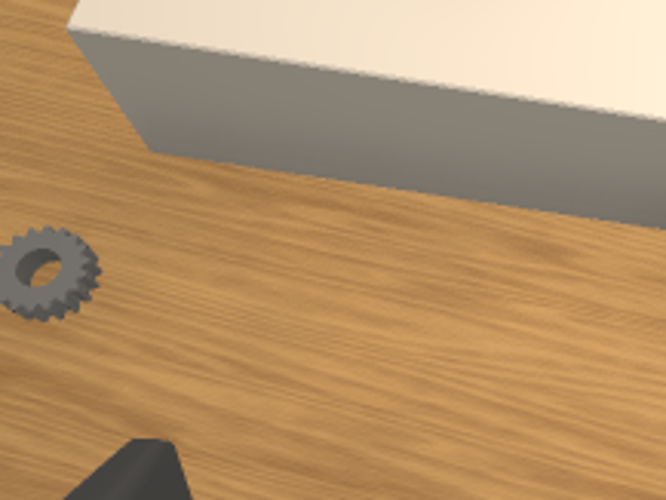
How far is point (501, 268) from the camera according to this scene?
0.902 ft

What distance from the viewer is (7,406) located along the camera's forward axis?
0.28 m

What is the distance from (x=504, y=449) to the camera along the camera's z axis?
0.25m

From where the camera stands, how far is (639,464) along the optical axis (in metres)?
0.24

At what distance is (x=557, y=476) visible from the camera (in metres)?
0.24
